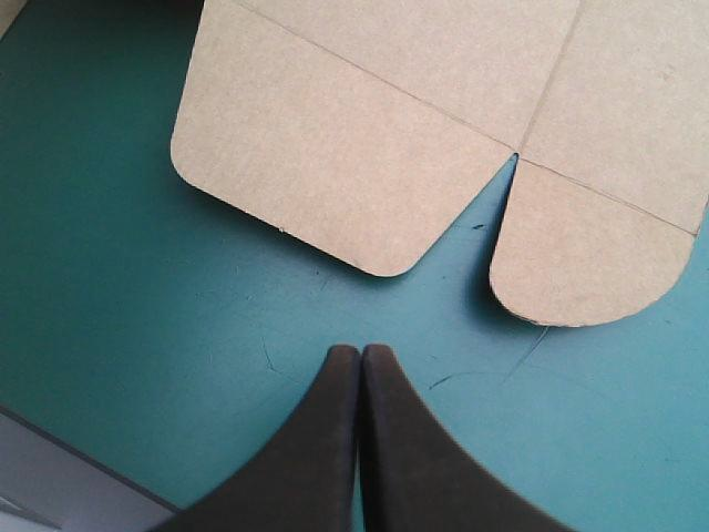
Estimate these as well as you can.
depth of the surface at (x=26, y=323) (meters):
0.259
the surface at (x=311, y=231) distance to camera (meters):
0.250
est. distance the surface at (x=201, y=92) to the surface at (x=26, y=323) (meters):
0.136
dist the surface at (x=363, y=166) to the surface at (x=311, y=231) (meters):
0.039
line length the surface at (x=287, y=246) to the surface at (x=198, y=349) (meters):
0.064
